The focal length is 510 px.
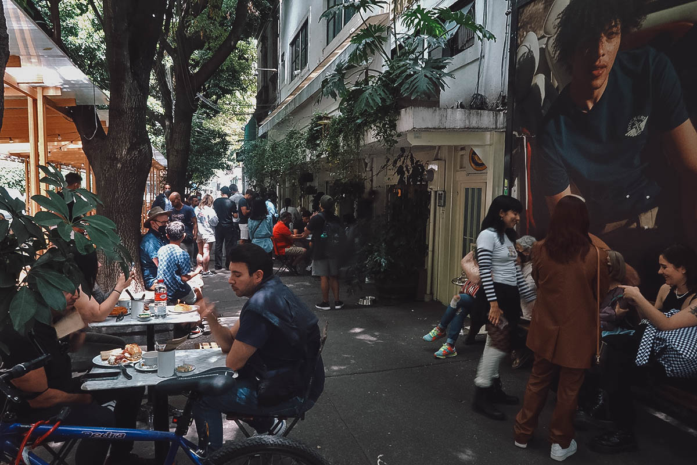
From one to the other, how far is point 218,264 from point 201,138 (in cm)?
1277

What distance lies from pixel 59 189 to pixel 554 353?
323cm

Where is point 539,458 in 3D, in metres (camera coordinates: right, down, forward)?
(1.41, 1.66, 3.72)

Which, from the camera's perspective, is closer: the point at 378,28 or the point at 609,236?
the point at 609,236

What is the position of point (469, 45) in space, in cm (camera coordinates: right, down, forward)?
(181, -281, 760)

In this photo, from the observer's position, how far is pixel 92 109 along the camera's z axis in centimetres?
720

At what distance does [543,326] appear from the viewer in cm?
365

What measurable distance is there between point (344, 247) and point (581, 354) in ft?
18.6

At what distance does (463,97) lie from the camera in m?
7.70

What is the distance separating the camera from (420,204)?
841 cm

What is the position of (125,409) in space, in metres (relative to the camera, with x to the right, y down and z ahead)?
(-1.48, 1.17, 3.36)

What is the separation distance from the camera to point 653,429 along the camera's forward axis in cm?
419

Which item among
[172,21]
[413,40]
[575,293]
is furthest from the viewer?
[172,21]

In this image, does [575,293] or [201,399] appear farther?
[575,293]

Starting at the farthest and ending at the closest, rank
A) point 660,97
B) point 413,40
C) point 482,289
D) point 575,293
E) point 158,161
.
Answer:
point 158,161 > point 413,40 > point 482,289 > point 660,97 > point 575,293

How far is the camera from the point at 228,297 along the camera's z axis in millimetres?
9242

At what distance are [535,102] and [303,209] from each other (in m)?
8.36

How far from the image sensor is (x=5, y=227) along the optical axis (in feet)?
6.63

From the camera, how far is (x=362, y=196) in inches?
434

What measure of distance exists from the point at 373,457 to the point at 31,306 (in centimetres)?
267

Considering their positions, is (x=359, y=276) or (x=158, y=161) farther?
(x=158, y=161)

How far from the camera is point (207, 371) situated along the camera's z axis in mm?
2777

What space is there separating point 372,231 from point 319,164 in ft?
11.7
